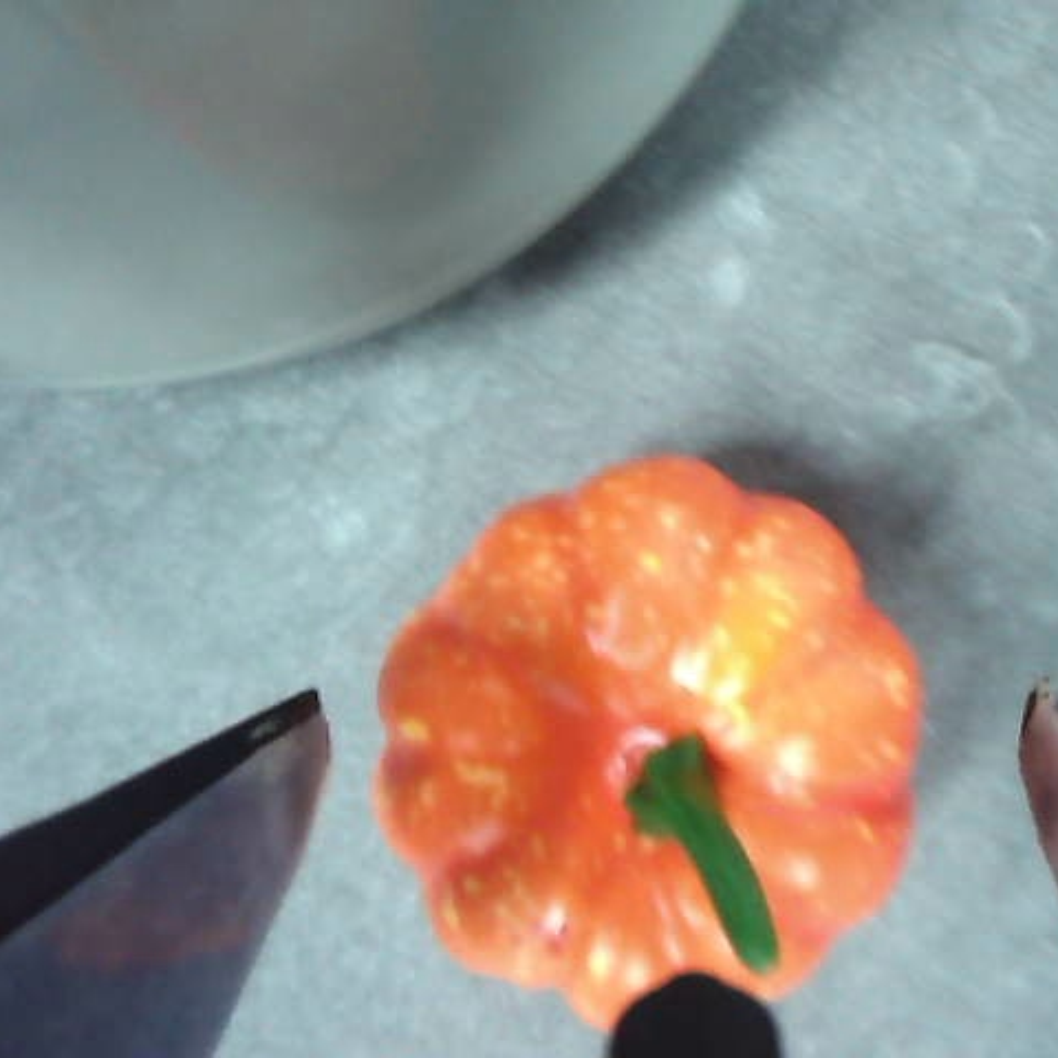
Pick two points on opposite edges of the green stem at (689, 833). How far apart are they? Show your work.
Real size ≈ 2.9 cm
Opposite edges: (655, 750), (741, 960)
Size in the image = √((741 - 655)² + (960 - 750)²) = 227 px
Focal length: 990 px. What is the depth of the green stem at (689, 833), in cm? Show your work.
Depth = focal length · real size / size in the image = 990 · 2.9 / 227 = 12.6 cm
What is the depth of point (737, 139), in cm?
19.2
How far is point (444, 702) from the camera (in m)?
0.137
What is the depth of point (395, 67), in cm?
19.2
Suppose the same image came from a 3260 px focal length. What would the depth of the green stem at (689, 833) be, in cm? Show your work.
Depth = focal length · real size / size in the image = 3260 · 2.9 / 227 = 41.6 cm
